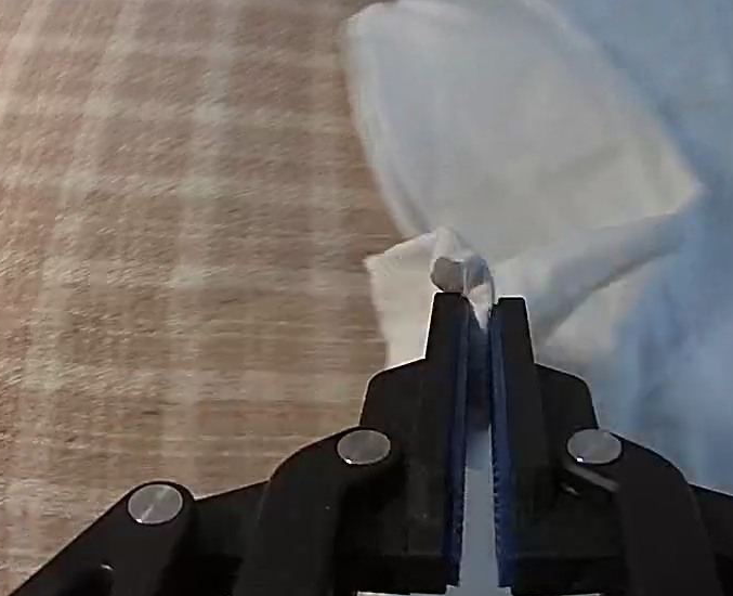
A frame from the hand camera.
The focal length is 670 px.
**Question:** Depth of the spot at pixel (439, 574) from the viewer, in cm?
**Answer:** 7.0 centimeters

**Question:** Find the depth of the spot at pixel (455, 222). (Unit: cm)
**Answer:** 24.0 centimeters

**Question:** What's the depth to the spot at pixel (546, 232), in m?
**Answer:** 0.230 meters

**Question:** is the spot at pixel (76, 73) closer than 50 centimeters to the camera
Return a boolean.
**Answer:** true

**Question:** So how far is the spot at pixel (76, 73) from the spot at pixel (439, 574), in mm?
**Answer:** 253 millimeters

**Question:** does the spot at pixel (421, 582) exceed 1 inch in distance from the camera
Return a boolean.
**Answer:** true

